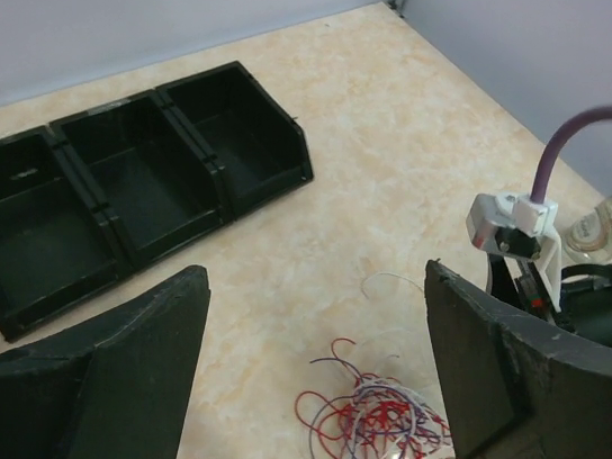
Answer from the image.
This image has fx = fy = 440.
The camera is separated from pixel 197,297 by 14cm.
Of the two, pixel 227,19 and pixel 194,448, the farther is pixel 227,19.
The z-distance from the camera to pixel 407,405 is 46cm.
From the lens, pixel 65,171 is about 43cm away.
Seen from the camera, pixel 456,271 lies at a depth of 56cm.
